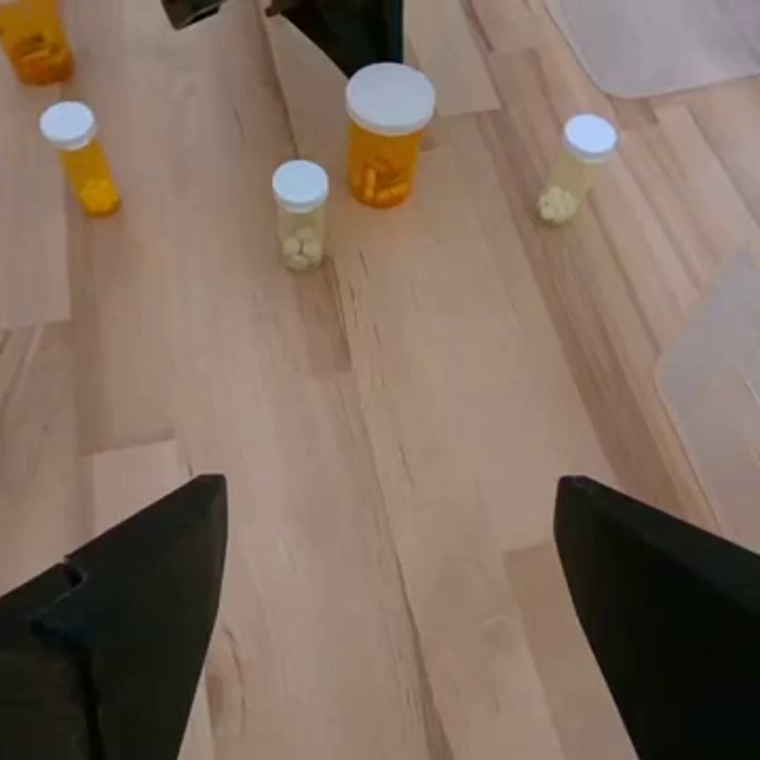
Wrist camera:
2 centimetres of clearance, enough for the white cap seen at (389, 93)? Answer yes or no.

no

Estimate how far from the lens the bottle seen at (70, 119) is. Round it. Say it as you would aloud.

thirty-four centimetres

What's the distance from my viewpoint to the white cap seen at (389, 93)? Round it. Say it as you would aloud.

thirty-five centimetres

